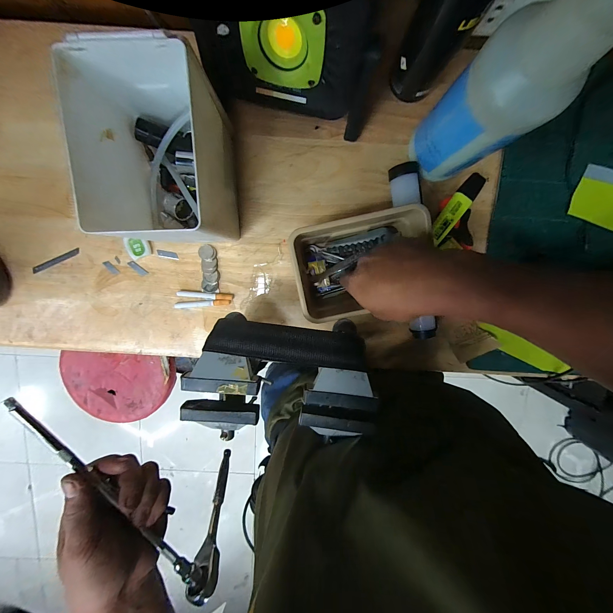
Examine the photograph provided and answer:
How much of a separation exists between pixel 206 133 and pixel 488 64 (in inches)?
9.88

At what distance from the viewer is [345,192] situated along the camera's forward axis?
1.243 ft

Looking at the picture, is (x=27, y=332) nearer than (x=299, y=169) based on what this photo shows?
No

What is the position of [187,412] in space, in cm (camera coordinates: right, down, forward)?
(-11.8, 10.6, 25.8)

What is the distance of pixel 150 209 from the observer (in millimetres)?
327

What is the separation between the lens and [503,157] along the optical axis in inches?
14.37

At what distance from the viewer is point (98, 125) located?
0.832 ft

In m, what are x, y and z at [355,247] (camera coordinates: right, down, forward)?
(0.066, -0.079, 0.347)

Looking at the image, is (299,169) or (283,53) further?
(299,169)

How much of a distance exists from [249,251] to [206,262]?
67 millimetres

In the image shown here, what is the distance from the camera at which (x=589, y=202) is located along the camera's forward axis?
379 mm

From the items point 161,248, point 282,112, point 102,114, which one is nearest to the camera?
point 102,114

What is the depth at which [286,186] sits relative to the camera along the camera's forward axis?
37.5 cm

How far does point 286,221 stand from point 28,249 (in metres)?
0.396

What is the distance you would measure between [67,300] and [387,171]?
518 millimetres

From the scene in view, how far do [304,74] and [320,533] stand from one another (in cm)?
44.7

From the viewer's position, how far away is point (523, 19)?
187 mm

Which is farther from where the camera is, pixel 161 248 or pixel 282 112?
pixel 161 248

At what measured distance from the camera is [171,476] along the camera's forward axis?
4.725 feet

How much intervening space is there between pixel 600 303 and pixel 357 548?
0.241 metres

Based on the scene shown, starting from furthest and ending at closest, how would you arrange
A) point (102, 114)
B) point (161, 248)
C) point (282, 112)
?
point (161, 248) → point (282, 112) → point (102, 114)

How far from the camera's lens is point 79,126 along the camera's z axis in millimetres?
233

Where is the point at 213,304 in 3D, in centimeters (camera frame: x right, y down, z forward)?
(-14.2, -0.3, 39.6)
